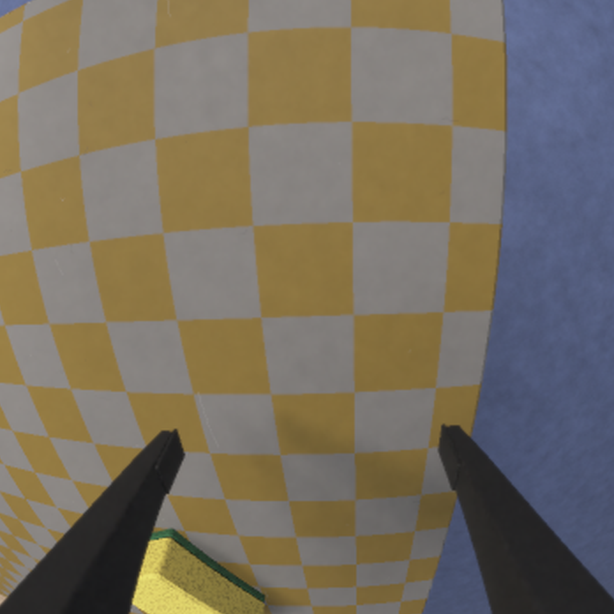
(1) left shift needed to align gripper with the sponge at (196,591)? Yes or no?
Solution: Yes
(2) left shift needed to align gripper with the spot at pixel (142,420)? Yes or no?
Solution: Yes
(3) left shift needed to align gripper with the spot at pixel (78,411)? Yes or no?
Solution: Yes
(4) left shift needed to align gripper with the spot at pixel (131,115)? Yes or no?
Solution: Yes
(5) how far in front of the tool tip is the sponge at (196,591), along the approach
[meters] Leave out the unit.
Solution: 0.011
